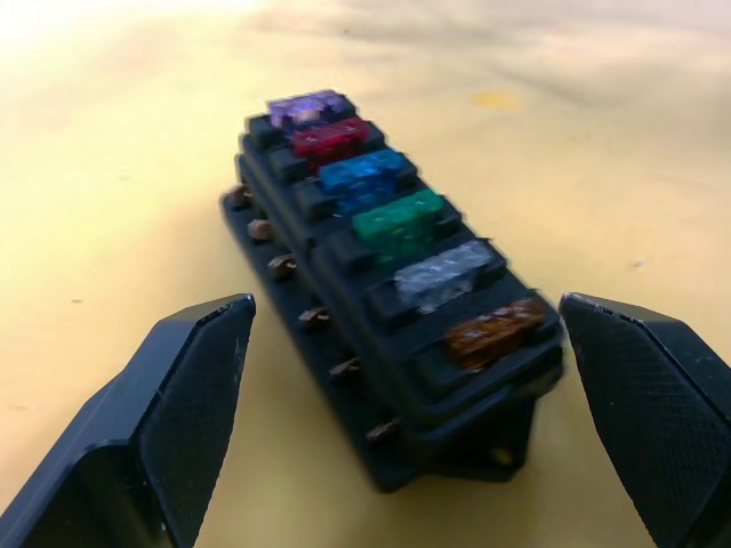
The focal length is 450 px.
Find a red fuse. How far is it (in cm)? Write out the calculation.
Pixel: (336, 142)
Endpoints: (295, 153), (367, 135)
Size in the image = sqrt((367 - 295)**2 + (153 - 135)**2) = 74 px
Actual size ~ 2.1 cm
Distance from the camera = focal length * actual size / size in the image = 450 * 2.1 / 74 = 12.8 cm
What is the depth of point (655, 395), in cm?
7.0
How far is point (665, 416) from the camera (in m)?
0.07
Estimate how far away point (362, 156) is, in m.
0.12
